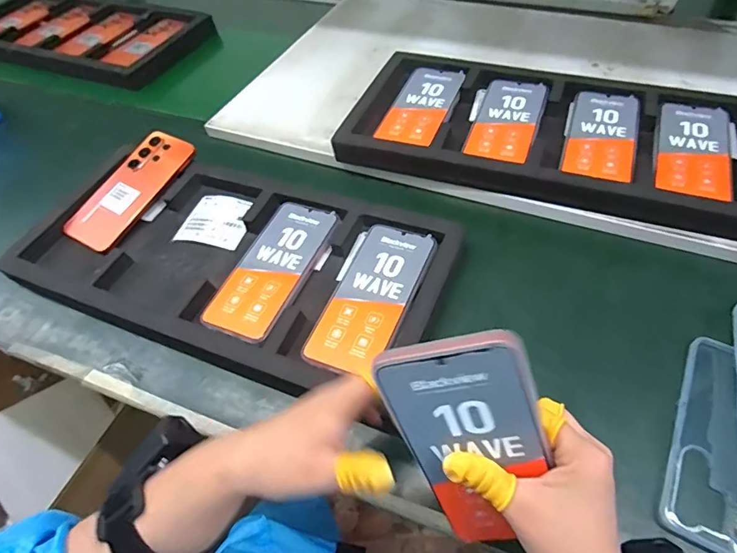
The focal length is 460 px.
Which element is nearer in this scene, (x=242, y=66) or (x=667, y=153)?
(x=667, y=153)

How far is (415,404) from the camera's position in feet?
0.822

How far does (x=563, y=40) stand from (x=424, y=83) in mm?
262

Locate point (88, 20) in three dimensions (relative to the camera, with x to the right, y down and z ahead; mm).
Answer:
(-541, -500, 957)

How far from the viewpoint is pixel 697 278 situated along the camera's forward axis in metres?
0.446

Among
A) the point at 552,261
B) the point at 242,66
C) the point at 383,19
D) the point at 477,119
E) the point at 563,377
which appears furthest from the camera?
the point at 242,66

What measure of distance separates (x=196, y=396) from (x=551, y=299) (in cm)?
36.8

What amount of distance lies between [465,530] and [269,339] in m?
0.244

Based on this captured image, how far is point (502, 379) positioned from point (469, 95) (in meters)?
0.485

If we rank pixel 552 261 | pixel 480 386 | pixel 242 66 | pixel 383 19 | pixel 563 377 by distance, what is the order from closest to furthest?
1. pixel 480 386
2. pixel 563 377
3. pixel 552 261
4. pixel 383 19
5. pixel 242 66

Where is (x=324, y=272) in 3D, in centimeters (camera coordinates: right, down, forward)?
(-4.6, -0.4, 50.6)

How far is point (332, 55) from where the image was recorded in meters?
0.744

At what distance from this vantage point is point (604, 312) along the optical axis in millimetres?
433

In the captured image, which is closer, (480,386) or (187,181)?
(480,386)

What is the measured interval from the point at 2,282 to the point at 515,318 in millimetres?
584

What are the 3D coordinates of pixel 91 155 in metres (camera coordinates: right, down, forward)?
(-0.396, -0.174, 0.706)

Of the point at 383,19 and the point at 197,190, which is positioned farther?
the point at 383,19

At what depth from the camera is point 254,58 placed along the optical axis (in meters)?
0.953

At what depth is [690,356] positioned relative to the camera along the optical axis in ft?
1.284

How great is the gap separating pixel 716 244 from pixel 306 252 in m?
0.427

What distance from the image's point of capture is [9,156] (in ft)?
2.417

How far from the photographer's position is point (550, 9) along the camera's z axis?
78.4 centimetres

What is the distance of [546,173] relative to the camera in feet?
1.591
